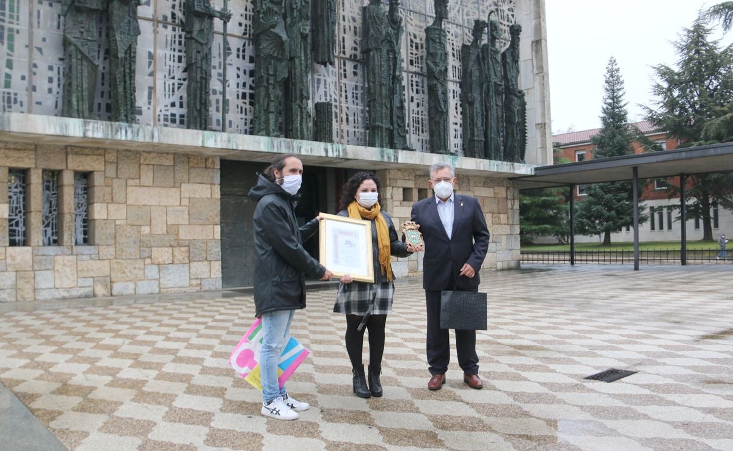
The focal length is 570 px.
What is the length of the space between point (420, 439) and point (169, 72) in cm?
1067

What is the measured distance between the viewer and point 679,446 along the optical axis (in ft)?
10.1

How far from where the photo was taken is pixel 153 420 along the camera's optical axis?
11.9ft

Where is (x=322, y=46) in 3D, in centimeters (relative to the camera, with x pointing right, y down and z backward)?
(-105, -426, -1352)

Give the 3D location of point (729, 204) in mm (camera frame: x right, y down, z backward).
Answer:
(19848, -1137, -31094)

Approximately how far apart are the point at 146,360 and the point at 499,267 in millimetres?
14488

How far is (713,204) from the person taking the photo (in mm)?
31047

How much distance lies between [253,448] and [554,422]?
1.84 metres

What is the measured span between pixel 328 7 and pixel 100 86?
5483 mm

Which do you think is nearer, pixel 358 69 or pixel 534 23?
pixel 358 69

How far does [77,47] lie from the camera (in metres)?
10.5

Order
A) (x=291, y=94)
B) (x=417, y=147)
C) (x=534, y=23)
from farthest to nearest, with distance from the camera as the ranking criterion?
1. (x=534, y=23)
2. (x=417, y=147)
3. (x=291, y=94)

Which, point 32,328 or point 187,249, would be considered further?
point 187,249

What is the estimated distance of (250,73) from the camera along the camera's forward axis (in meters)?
13.0

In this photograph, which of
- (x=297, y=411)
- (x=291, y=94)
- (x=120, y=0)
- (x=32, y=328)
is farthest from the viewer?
(x=291, y=94)

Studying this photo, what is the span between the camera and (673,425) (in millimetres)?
3436

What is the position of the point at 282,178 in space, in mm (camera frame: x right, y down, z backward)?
(-560, -314, -3787)

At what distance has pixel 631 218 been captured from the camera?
3234 centimetres

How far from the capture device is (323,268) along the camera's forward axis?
3.69 m

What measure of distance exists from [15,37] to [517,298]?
1037cm

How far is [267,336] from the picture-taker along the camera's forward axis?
3701 mm

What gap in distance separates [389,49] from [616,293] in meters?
8.06

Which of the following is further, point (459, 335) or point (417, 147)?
point (417, 147)
